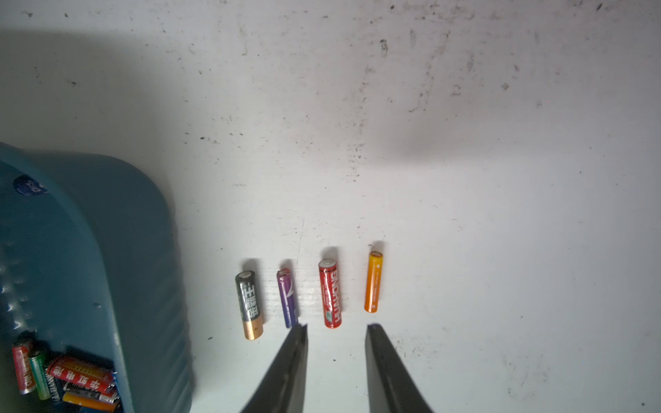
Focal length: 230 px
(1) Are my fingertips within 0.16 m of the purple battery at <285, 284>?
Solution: yep
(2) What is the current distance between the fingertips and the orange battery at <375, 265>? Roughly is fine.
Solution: 8 cm
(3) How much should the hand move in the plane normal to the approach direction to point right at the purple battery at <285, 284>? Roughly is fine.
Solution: 3 cm to the left; 4 cm down
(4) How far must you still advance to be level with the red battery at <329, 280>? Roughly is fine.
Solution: 6 cm
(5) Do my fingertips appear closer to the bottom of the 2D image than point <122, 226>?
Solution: yep
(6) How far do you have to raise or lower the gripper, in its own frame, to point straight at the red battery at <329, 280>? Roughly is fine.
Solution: 3 cm down
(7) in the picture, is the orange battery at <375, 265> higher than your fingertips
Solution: yep
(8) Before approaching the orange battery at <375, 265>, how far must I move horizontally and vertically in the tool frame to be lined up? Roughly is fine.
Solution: 3 cm to the right; 2 cm down
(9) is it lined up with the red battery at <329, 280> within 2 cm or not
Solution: nope
